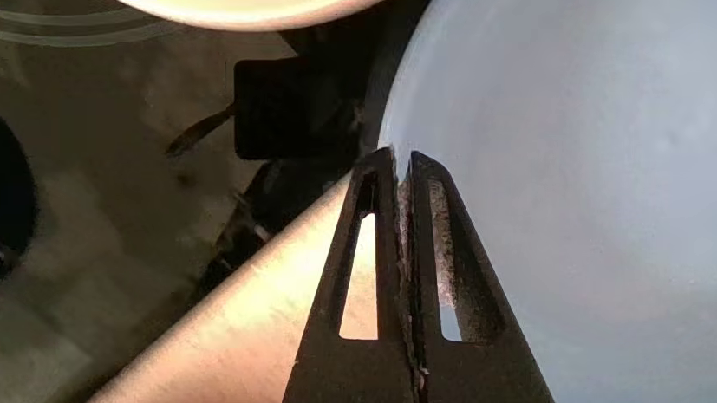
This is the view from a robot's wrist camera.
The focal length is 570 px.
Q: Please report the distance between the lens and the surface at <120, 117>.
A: approx. 17.8 centimetres
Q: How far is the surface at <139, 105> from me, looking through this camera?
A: approx. 17.8 centimetres
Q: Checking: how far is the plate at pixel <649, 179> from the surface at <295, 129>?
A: approx. 12.1 centimetres
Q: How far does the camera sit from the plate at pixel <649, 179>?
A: approx. 19.4 centimetres
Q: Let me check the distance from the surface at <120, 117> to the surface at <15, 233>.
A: approx. 5.6 centimetres
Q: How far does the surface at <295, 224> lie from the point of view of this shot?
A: approx. 19.5 centimetres
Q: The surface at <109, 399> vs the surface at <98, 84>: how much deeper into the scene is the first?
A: approx. 3.8 centimetres
